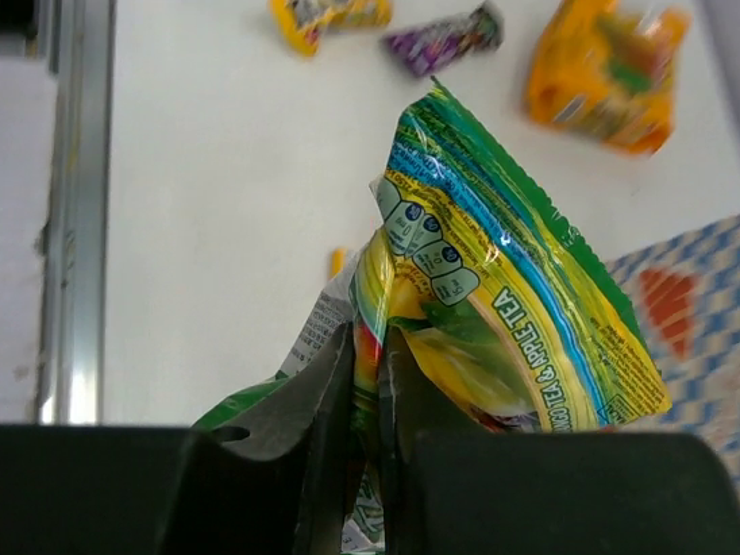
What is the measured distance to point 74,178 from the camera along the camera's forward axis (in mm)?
443

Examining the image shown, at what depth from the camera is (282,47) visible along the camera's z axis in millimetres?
520

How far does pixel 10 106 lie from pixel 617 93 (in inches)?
21.64

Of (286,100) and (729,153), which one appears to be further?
(729,153)

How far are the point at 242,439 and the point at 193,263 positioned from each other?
1.304ft

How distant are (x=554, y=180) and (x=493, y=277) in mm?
466

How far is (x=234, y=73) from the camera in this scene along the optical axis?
1.645 feet

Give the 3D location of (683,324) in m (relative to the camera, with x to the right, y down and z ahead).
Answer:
(0.163, 0.025, 0.266)

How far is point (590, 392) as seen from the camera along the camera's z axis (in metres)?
0.14

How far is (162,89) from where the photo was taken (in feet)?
1.58

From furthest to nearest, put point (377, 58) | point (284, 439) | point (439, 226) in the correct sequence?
point (377, 58)
point (439, 226)
point (284, 439)

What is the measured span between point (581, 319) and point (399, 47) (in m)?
0.47

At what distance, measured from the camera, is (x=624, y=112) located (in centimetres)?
51.8

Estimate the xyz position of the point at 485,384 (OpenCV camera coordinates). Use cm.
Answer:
(3.2, 3.0, 14.6)

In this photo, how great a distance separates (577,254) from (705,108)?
645mm

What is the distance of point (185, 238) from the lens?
45.1 centimetres

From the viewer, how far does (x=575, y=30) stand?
1.685 feet

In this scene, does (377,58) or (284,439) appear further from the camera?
(377,58)

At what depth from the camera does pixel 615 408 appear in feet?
0.48

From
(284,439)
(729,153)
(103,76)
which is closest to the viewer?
(284,439)

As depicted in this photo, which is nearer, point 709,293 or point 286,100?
point 709,293

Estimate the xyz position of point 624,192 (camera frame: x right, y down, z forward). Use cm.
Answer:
(28.1, -9.4, 56.9)

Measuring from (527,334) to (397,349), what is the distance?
3.5cm
